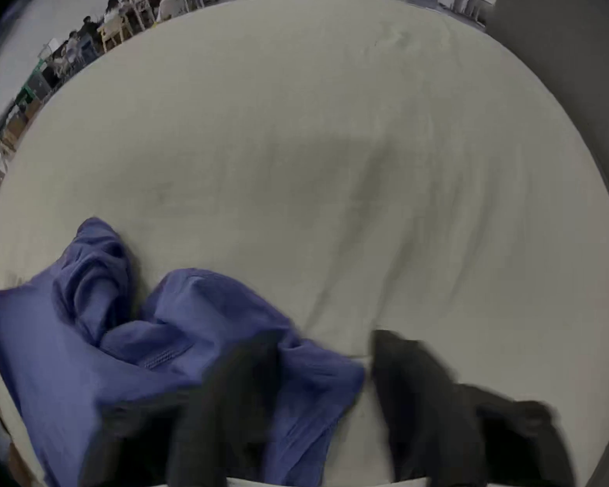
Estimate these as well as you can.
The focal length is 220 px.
* **depth to the spot at pixel [357, 92]:** 14.8 cm
* **the spot at pixel [186, 85] depth:** 16.6 cm
* **farther from viewpoint the spot at pixel [179, 115] vs the spot at pixel [495, 168]:** the spot at pixel [179, 115]
* **range the spot at pixel [357, 92] to the spot at pixel [495, 168]:** 12.9 cm
* **spatial distance the spot at pixel [495, 143] to the spot at pixel [179, 115]:** 27.7 cm
